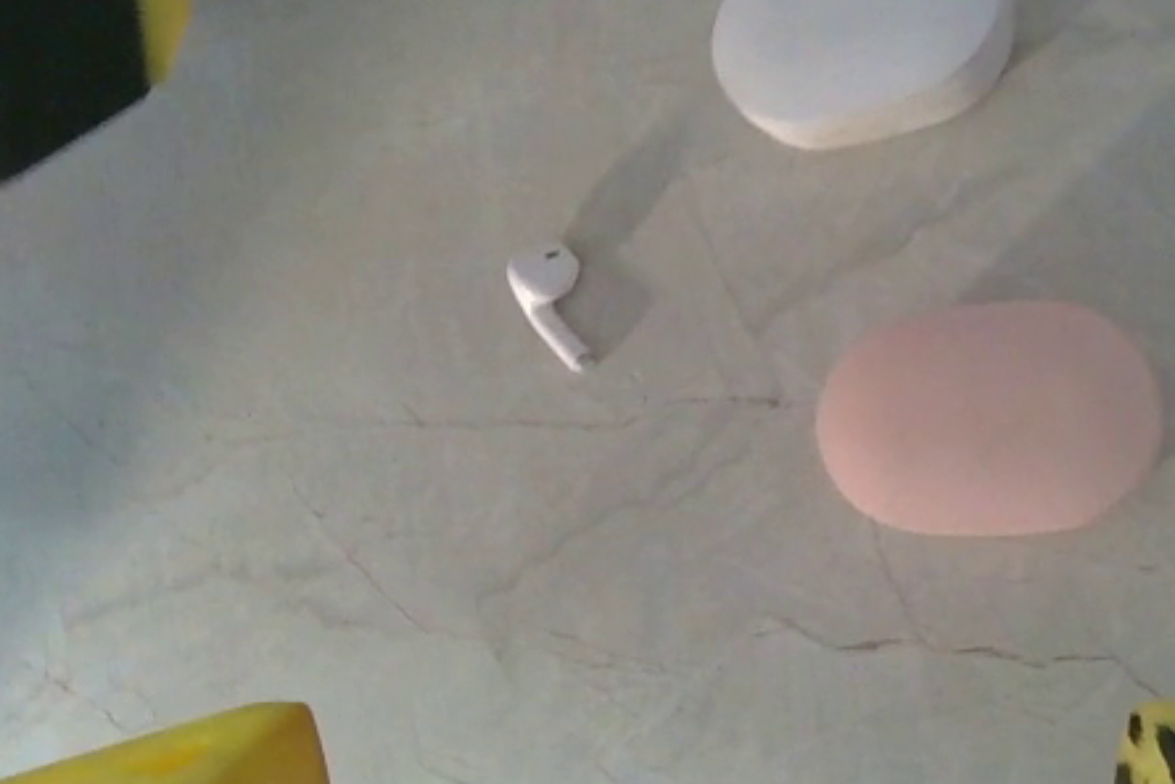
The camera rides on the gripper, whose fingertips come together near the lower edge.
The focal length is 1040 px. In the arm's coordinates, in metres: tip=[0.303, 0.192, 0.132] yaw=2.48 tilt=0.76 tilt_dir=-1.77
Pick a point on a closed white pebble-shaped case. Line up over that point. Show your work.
Closed white pebble-shaped case: at (864, 22)
Spot straight below the gripper: (961, 662)
Offset right in the image ≈ -0.006 m
Offset up in the image ≈ 0.121 m
Image right, in the arm's axes = (cos(yaw), sin(yaw)) = (cos(2.48), sin(2.48)) = (-0.789, 0.614)
Image up, in the arm's axes = (-sin(yaw), cos(yaw)) = (-0.614, -0.789)
Move = offset right × image right + offset up × image up = -0.006 × (-0.789, 0.614) + 0.121 × (-0.614, -0.789) = (-0.070, -0.099) m
Target = tip + move = (0.303, 0.192) + (-0.070, -0.099) = (0.233, 0.093) m
Distance to move = √((-0.070)² + (-0.099)²) = 0.121 m
Lined up already (within 0.02 m)? 0.121 ≥ 0.02, so no
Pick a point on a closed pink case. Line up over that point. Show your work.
Closed pink case: at (988, 415)
Spot straight below the gripper: (961, 662)
Offset right in the image ≈ 0.012 m
Offset up in the image ≈ 0.043 m
Image right, in the arm's axes = (cos(yaw), sin(yaw)) = (cos(2.48), sin(2.48)) = (-0.789, 0.614)
Image up, in the arm's axes = (-sin(yaw), cos(yaw)) = (-0.614, -0.789)
Move = offset right × image right + offset up × image up = 0.012 × (-0.789, 0.614) + 0.043 × (-0.614, -0.789) = (-0.036, -0.027) m
Target = tip + move = (0.303, 0.192) + (-0.036, -0.027) = (0.267, 0.165) m
Distance to move = √((-0.036)² + (-0.027)²) = 0.045 m
Lined up already (within 0.02 m)? 0.045 ≥ 0.02, so no
